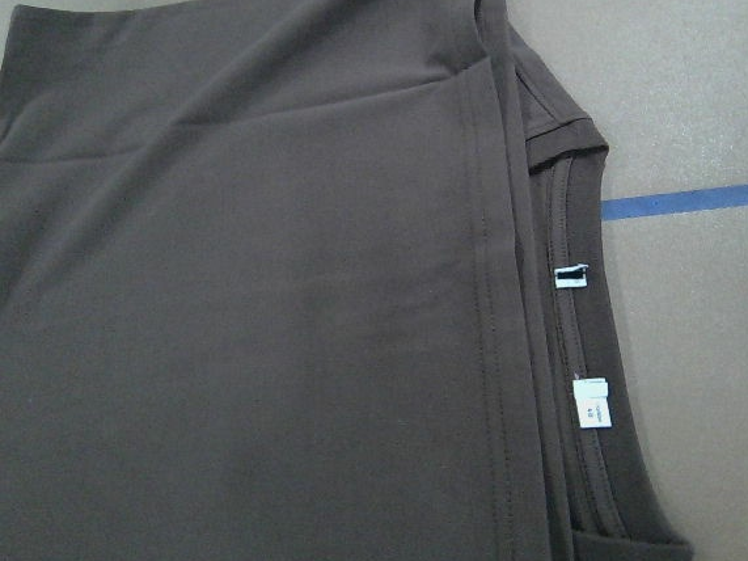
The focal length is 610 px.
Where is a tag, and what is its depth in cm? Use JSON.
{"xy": [590, 389], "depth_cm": 24.3}
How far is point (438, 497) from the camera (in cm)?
24.3
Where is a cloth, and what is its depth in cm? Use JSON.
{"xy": [295, 199], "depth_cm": 31.9}
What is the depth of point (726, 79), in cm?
28.5
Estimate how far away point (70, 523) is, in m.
0.28
